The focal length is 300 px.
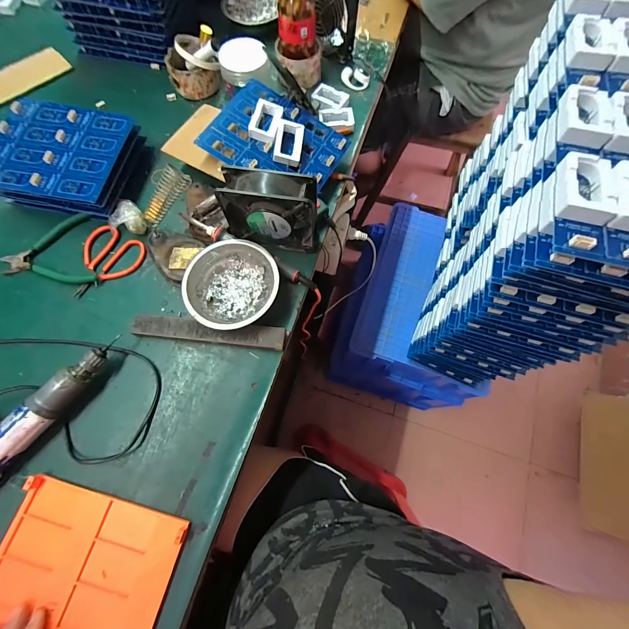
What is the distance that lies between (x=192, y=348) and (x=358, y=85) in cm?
57.7

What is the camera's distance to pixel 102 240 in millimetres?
478

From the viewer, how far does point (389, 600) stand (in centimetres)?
19.2

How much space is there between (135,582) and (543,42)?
838 mm

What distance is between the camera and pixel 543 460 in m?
1.12

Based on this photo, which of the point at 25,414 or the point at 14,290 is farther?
the point at 14,290

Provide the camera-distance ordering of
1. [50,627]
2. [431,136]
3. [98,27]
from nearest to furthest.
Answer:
[50,627] < [98,27] < [431,136]

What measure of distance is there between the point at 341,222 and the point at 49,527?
0.58 m

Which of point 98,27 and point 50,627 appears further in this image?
point 98,27

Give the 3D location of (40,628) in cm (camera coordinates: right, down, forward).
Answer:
(-28.1, 32.2, 30.9)

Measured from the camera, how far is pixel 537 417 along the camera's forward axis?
1184mm

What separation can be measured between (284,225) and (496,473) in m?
1.29

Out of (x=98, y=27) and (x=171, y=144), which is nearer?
(x=171, y=144)

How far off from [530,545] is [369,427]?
0.67 metres

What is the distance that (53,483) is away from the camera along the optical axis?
366 mm

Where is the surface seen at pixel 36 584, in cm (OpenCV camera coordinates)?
(-30.6, 29.7, 33.2)

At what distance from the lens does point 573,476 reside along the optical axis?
1057 millimetres

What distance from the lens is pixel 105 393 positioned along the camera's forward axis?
39.9 centimetres

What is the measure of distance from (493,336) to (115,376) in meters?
0.54

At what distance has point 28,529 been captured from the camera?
13.77 inches

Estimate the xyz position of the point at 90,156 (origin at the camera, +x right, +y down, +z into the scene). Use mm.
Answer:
(-331, -234, 445)

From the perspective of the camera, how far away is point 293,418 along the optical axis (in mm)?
1204

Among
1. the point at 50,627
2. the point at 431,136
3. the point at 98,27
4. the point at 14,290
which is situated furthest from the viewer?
the point at 431,136
